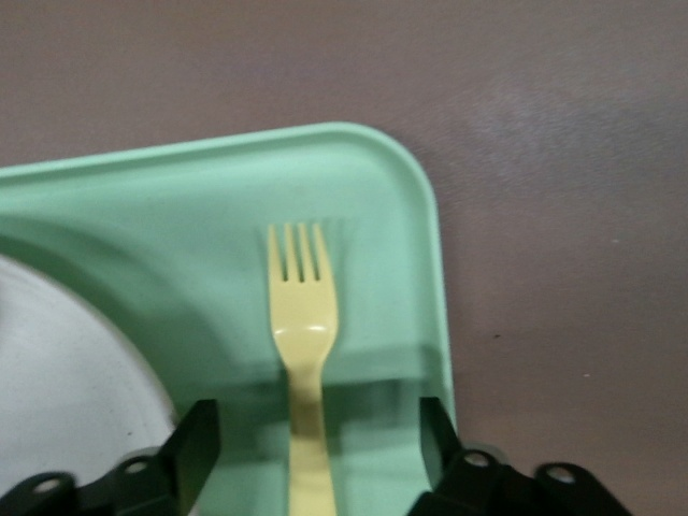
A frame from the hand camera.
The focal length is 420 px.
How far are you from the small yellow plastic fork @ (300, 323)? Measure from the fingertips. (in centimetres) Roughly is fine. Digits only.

4

